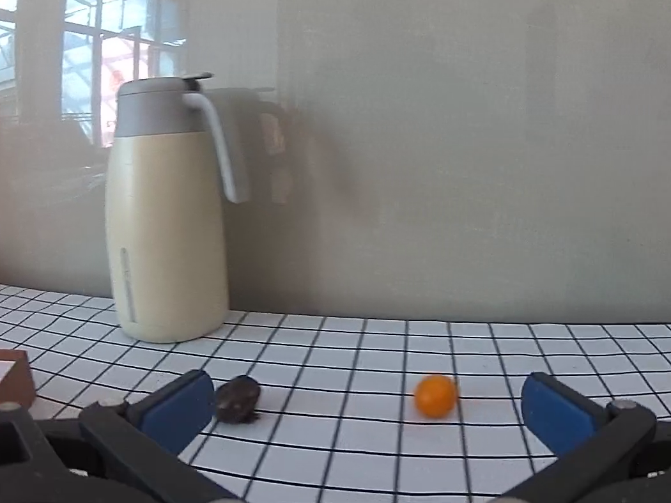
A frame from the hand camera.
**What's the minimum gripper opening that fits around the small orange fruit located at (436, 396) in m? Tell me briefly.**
Looks like 0.036 m.

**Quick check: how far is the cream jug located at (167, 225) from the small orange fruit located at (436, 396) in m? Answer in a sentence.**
It's about 0.295 m.

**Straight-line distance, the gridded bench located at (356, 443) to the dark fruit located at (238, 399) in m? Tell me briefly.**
Roughly 0.093 m in a straight line.

